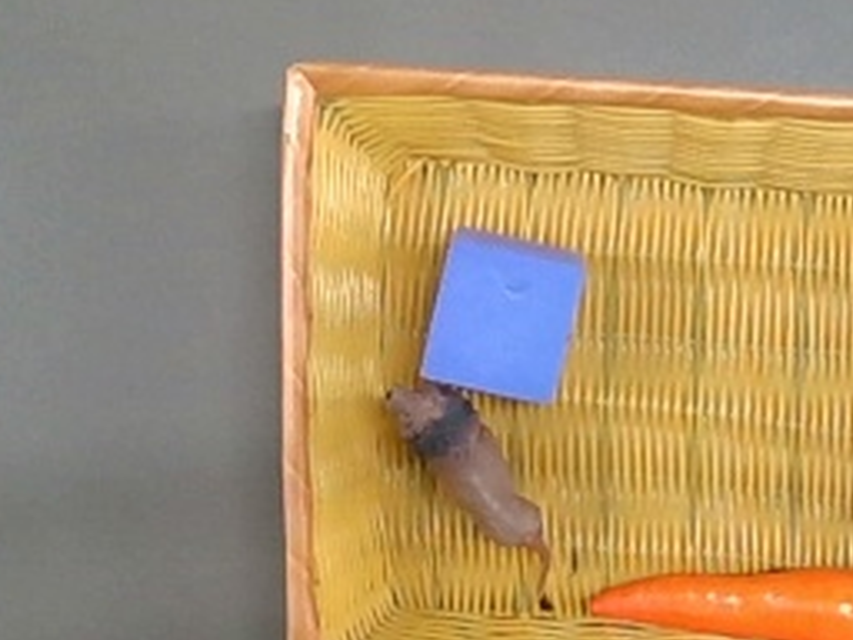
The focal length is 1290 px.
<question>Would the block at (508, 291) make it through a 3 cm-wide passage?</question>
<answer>No</answer>
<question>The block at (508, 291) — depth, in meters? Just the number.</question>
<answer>0.555</answer>
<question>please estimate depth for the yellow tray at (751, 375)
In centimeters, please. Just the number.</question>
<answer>61.9</answer>
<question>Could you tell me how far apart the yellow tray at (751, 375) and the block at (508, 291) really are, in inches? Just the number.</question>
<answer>5.2</answer>
